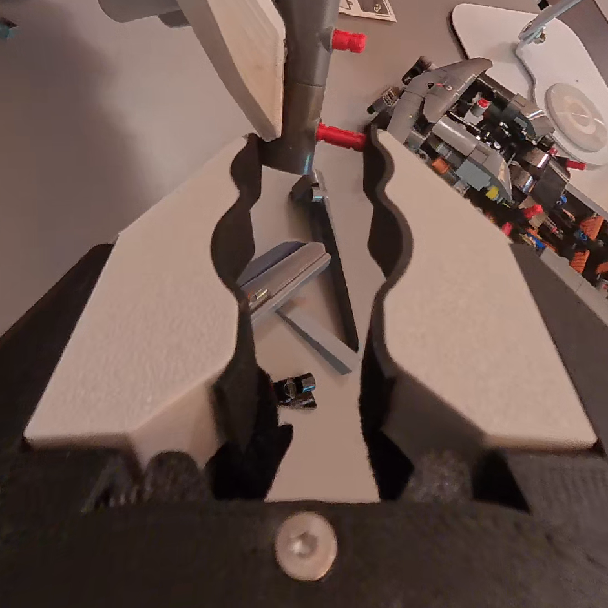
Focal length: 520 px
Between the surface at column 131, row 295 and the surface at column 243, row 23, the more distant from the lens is the surface at column 243, row 23.
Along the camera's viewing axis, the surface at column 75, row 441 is 68 mm out.
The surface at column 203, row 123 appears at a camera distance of 248 mm.
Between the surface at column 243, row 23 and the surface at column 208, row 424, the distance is 90 mm.
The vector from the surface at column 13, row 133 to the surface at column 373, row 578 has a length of 221 mm.
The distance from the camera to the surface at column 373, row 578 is 54 mm.
